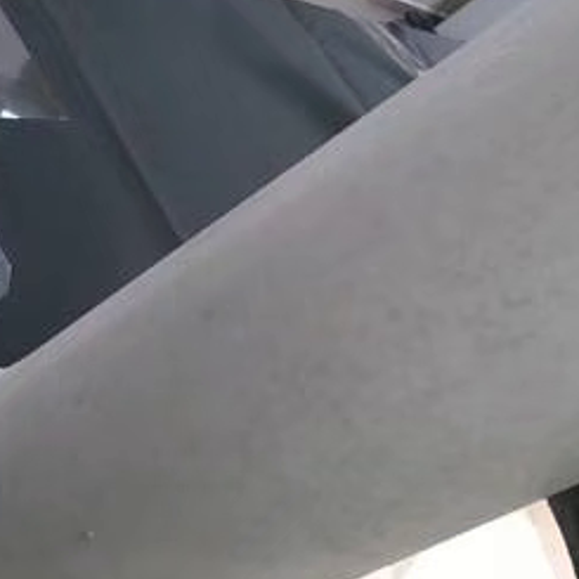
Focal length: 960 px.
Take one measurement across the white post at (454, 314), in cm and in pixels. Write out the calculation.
Real size ≈ 3.0 cm
Edge pixels: (337, 140), (568, 483)
Size in the image = sqrt((568 - 337)^2 + (483 - 140)^2) = 414 px
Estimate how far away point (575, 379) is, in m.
0.063
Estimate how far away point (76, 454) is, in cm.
8.2
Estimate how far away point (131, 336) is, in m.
0.080
